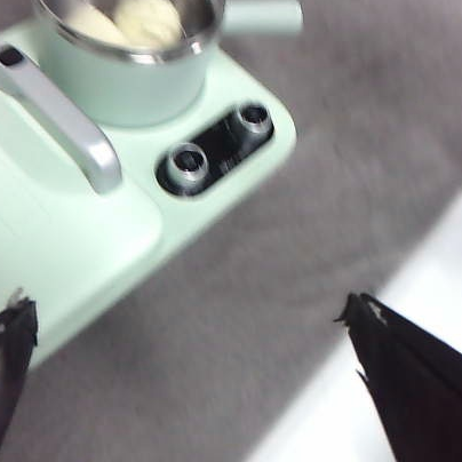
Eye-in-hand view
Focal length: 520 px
In the camera view, which side of the plain bun located at (95, 24), left or right, faces toward the gripper? Right
Which half of the photo, right or left, would you crop off to get rid of the plain bun located at (95, 24)? Left
If the gripper is at the image centre, which way, left or right, must it move in the image to reach the pleated bun located at (150, 17)? Left
